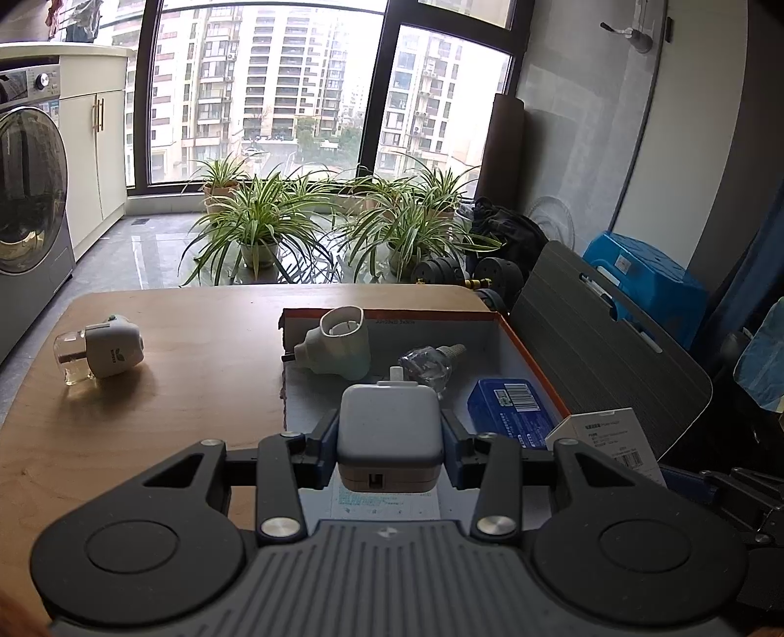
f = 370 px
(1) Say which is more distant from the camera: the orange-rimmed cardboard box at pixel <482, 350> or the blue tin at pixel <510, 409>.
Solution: The orange-rimmed cardboard box.
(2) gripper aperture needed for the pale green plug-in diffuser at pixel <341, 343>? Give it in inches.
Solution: Roughly 2.6in.
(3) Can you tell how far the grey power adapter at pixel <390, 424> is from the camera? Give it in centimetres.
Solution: Roughly 13.0cm.
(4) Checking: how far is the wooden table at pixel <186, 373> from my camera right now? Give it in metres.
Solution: Roughly 0.304m.
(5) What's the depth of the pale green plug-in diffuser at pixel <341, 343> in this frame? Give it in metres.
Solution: Roughly 0.293m.
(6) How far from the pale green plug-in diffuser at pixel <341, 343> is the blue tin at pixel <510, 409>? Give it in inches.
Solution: Roughly 5.9in.
